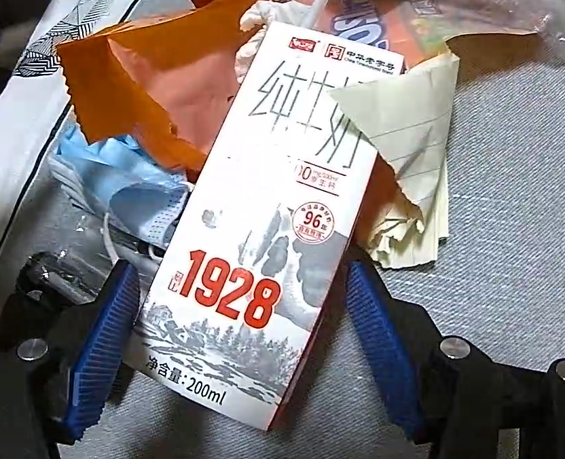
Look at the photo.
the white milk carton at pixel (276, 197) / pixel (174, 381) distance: 2.4in
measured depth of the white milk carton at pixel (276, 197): 4.6in
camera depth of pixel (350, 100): 4.6in
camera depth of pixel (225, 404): 4.3in
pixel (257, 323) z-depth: 4.3in
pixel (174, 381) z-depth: 4.3in
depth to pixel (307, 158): 4.6in
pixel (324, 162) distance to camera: 4.6in
